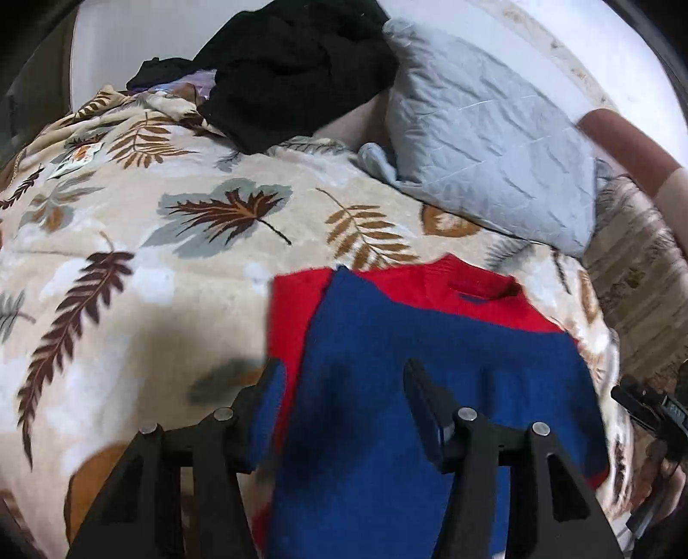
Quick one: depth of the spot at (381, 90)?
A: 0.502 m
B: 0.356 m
B

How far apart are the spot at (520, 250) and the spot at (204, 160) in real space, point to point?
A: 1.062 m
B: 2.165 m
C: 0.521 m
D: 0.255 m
C

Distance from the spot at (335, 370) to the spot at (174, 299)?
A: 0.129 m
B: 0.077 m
A

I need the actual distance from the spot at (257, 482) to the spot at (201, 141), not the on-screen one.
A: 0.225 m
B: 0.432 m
B

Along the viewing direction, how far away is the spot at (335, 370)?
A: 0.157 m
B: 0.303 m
A

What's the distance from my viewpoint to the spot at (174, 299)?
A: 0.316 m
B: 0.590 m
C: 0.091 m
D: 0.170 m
D

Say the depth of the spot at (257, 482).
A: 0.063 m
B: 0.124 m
B

